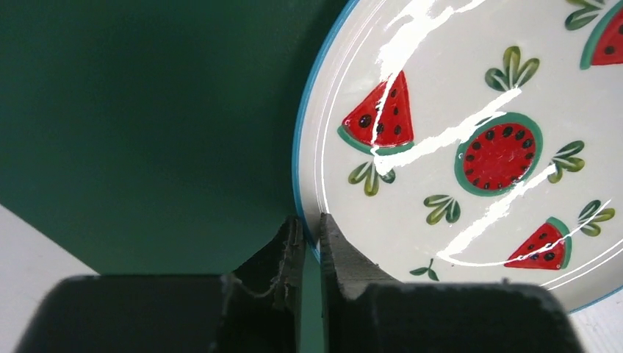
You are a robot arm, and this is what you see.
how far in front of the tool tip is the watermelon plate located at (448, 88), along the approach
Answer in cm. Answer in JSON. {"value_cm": 3.3}
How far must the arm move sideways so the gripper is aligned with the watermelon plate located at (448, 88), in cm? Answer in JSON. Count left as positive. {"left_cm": -5.7}
